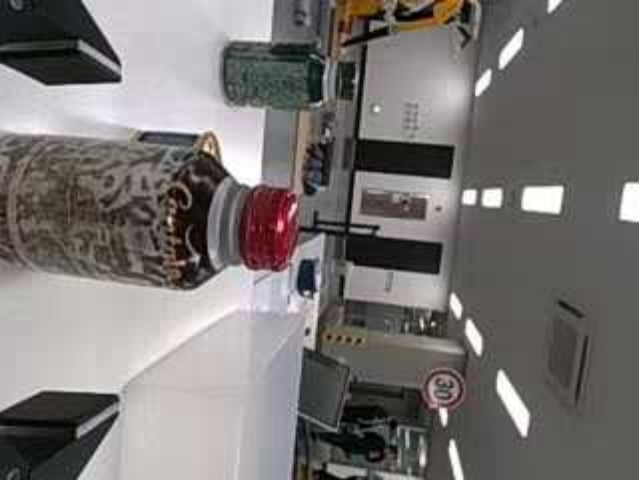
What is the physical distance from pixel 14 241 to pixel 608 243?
13.104 ft

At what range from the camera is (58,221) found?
0.176 meters

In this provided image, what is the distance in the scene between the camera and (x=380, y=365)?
27.394ft

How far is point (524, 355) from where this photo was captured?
502.1 cm

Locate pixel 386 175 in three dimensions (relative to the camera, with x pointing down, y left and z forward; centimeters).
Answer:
(-147.5, -152.1, 979.4)

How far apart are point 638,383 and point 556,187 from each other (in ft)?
7.904

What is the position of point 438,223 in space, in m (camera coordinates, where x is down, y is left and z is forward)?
(-0.386, -2.702, 9.776)

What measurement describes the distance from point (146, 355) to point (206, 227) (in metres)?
0.229

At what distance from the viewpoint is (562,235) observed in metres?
4.303

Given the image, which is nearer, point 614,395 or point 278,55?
point 278,55

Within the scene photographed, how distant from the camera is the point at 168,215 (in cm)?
16.6

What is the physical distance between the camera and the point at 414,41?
9.387 metres

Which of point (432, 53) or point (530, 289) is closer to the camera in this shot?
point (530, 289)

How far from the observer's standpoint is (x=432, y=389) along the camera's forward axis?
4723 mm

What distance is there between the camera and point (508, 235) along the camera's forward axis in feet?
20.531

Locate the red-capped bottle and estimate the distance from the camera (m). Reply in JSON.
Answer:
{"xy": [102, 213], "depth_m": 0.171}

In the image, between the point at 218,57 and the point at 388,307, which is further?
the point at 388,307

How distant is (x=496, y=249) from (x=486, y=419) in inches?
101.44
